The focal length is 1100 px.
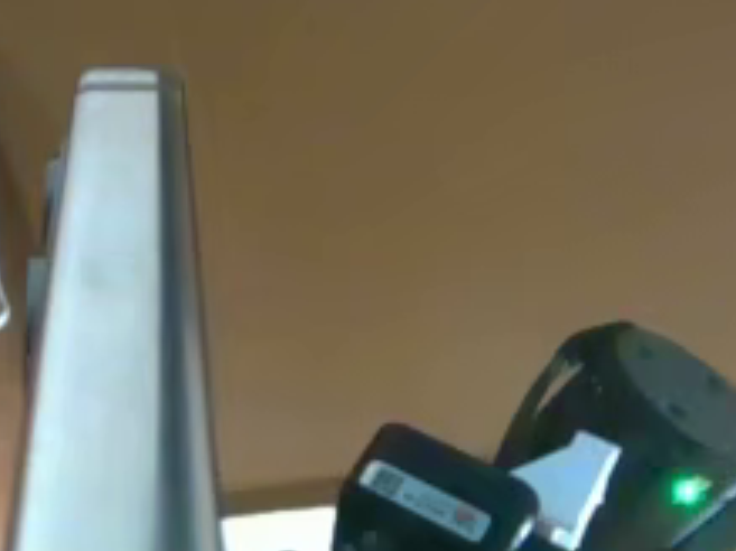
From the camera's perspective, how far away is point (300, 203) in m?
0.943

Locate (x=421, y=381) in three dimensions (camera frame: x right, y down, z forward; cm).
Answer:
(4.3, 9.4, 99.4)

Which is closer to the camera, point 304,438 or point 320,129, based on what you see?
point 320,129

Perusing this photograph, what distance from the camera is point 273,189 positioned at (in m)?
0.939

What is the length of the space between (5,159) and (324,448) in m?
0.392

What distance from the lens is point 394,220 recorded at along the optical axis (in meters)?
0.947

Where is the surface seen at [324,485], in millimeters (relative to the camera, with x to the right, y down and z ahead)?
(-43, 196, 1026)

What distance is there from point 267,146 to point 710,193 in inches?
13.88

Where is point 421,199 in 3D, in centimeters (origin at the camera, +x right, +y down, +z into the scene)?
(4.0, -6.2, 94.1)

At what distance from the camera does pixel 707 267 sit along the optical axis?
37.70 inches

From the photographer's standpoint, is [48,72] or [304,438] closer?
[48,72]

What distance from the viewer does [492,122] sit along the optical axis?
0.921m

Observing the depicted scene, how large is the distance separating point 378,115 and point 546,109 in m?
0.130

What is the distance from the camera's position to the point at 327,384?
39.30 inches

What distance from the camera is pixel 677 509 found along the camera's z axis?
1.089 feet

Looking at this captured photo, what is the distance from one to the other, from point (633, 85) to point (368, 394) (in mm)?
336

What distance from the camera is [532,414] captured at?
14.09 inches

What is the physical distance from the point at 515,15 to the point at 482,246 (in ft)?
0.618

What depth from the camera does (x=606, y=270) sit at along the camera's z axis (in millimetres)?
960

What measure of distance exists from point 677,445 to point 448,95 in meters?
0.617
